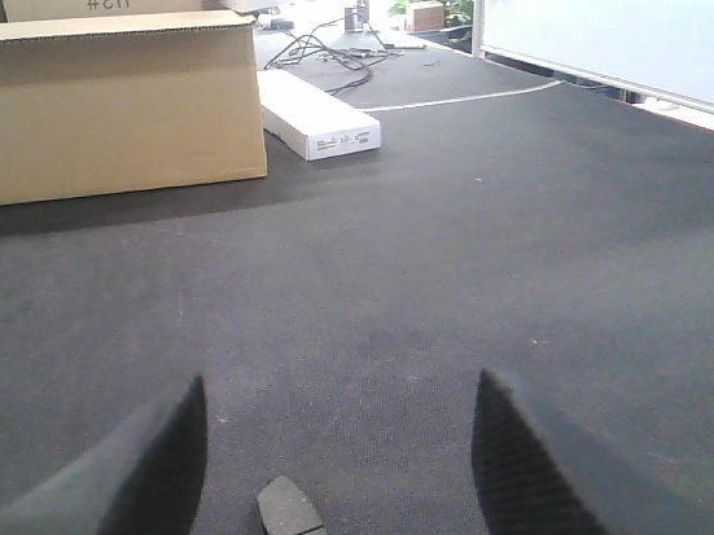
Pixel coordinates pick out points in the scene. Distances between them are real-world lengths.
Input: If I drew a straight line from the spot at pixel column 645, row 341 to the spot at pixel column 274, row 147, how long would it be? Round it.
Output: approximately 74cm
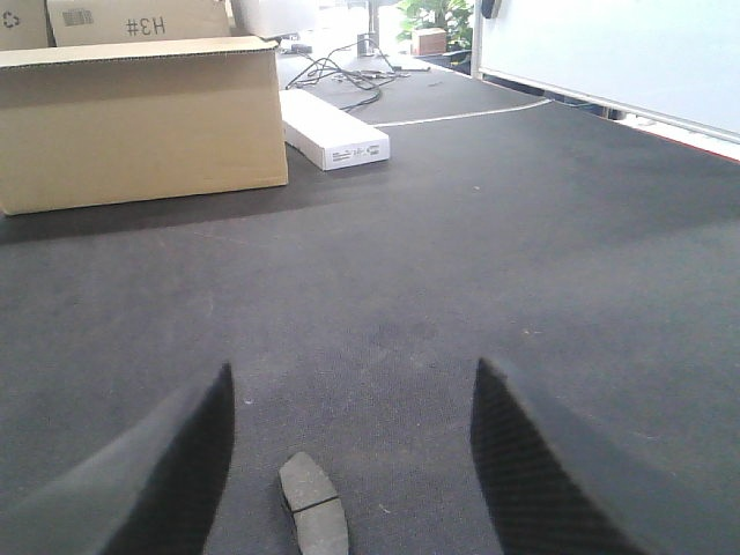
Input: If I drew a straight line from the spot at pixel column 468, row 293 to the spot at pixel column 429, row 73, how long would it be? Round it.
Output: approximately 148cm
